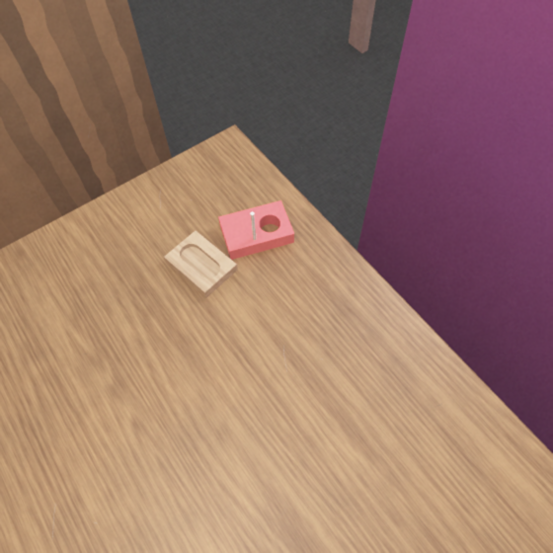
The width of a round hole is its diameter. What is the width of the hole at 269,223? ~2.6 centimeters
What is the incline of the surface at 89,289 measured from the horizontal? ~0 deg
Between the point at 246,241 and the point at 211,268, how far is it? ~5.2 centimeters
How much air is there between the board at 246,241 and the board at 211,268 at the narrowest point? ~0.4 centimeters
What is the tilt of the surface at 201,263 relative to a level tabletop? ~0 deg
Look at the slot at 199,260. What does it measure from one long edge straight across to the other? ~2.6 centimeters
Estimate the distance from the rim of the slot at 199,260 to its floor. ~0.7 centimeters
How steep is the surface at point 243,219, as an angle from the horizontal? ~0 deg
